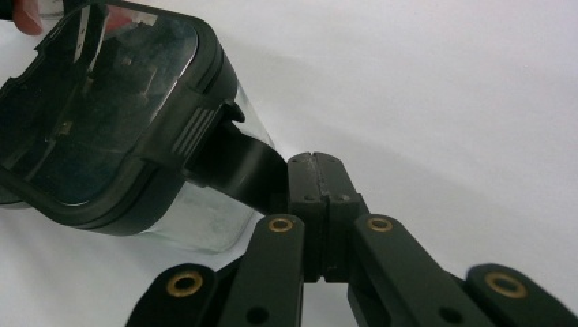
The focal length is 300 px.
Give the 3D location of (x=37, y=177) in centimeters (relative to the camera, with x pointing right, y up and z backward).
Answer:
(-7.8, -0.5, -9.2)

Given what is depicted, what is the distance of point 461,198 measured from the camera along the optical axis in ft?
0.455

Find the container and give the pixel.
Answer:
(108, 116)

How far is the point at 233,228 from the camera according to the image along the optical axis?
0.490 ft

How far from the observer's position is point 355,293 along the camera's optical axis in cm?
7.2

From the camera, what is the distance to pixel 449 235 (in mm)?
134

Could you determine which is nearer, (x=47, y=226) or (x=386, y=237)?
(x=386, y=237)

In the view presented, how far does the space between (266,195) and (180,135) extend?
0.032m

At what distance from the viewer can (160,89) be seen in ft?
0.303

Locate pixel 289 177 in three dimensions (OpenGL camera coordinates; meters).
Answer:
(0.000, -0.004, -0.089)

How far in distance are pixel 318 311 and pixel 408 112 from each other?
11.2cm

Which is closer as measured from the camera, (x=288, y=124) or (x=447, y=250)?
(x=447, y=250)

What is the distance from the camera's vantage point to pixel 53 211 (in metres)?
0.086

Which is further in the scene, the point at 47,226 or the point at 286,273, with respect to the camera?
the point at 47,226

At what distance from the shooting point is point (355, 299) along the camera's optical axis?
0.072m

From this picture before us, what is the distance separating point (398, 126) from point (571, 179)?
0.077 meters

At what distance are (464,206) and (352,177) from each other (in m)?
0.053

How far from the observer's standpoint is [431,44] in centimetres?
17.6
